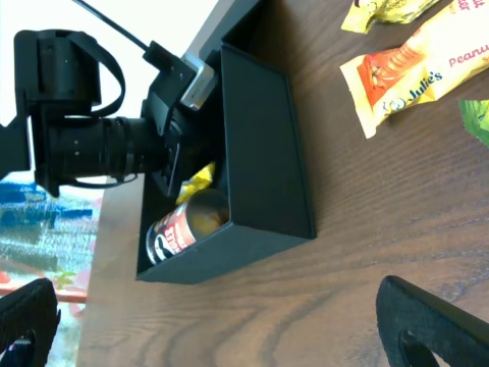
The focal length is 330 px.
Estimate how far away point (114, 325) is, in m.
0.64
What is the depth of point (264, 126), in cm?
28.1
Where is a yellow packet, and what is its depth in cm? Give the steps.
Pixel: (399, 77)
Edge pixels: (426, 22), (461, 82)
Apparent span = √((461 - 426)² + (82 - 22)²) = 69 px
Physical span ≈ 4.0 cm
Distance = focal length · physical span / apparent span = 330 · 4.0 / 69 = 19.1 cm
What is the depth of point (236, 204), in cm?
23.0
